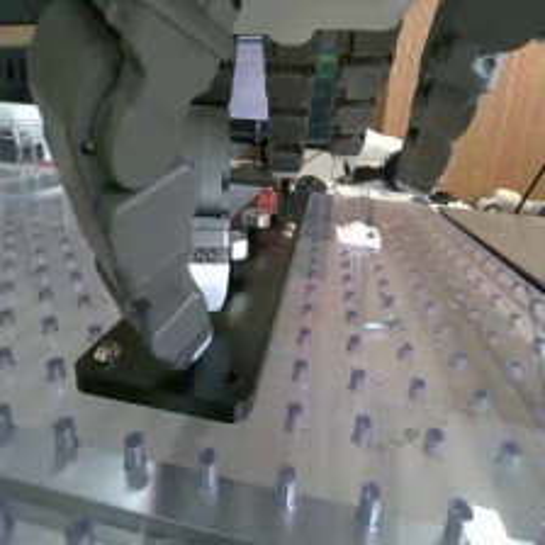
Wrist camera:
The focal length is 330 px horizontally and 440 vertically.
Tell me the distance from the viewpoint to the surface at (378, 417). Its depth is about 121 millimeters.
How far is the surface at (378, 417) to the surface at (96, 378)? About 101 millimeters.
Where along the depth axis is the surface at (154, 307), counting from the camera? 85 millimeters.
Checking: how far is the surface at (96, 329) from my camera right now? 154 millimeters or so.
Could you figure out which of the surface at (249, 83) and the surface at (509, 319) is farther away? I think the surface at (249, 83).
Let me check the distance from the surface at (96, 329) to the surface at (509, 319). ~223 millimeters
